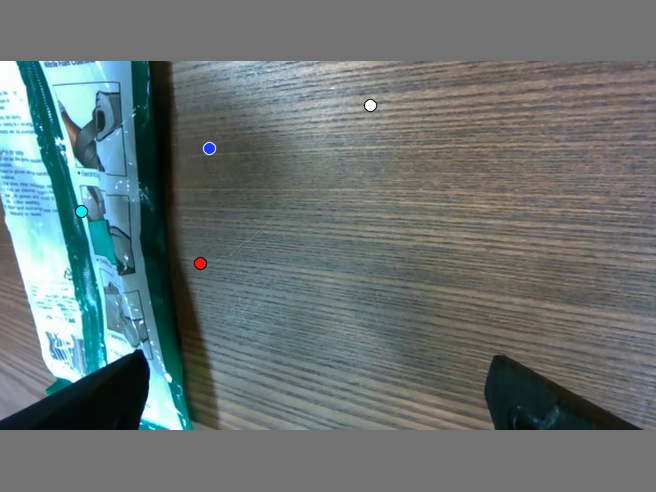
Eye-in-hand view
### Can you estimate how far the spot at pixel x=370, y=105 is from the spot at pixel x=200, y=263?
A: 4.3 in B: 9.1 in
A

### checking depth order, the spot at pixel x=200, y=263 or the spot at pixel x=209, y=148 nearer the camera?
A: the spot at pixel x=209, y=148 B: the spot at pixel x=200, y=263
A

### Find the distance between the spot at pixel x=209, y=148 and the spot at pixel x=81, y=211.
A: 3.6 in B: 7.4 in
A

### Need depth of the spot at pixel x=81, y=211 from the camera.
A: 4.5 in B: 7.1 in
B

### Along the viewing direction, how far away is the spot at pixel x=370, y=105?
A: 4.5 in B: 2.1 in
A

